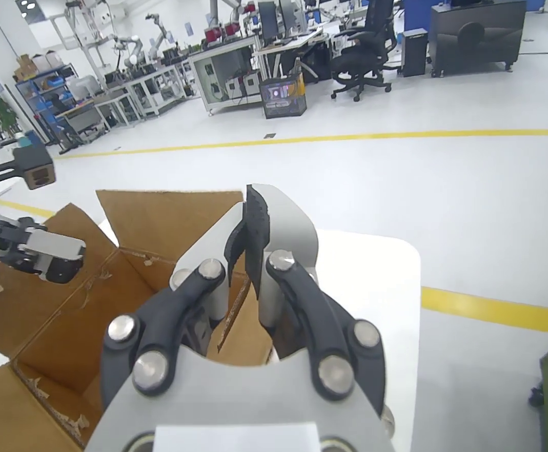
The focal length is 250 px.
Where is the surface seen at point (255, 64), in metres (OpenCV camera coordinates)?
(-0.286, -2.300, 3.305)

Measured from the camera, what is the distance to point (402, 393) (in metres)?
0.340

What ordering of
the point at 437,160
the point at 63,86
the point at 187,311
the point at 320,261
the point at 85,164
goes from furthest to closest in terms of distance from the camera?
the point at 63,86 → the point at 85,164 → the point at 437,160 → the point at 320,261 → the point at 187,311

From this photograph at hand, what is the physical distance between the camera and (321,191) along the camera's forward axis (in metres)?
1.686

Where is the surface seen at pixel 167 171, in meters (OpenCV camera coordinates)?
(-1.174, -0.576, 2.523)

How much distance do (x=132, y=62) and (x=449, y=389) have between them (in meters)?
6.259

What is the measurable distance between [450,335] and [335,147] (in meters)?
1.562

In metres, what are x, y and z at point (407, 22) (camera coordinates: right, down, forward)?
(1.726, -2.587, 2.969)

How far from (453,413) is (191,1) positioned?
7.070m

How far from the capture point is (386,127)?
2140mm

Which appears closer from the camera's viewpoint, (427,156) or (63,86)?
(427,156)

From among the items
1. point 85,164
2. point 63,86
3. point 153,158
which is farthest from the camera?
point 63,86

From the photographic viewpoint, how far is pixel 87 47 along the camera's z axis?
14.876 ft

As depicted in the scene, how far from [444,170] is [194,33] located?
233.92 inches

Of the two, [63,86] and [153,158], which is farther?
[63,86]

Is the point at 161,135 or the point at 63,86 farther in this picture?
the point at 63,86

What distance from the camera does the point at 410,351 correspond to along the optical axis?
0.374m

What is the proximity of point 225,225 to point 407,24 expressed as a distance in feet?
13.903

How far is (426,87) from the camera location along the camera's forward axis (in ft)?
8.417

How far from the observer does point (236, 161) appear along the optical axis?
2304 millimetres

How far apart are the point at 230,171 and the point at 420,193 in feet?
4.809

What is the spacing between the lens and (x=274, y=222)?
99 mm

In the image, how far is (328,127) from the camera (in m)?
2.385
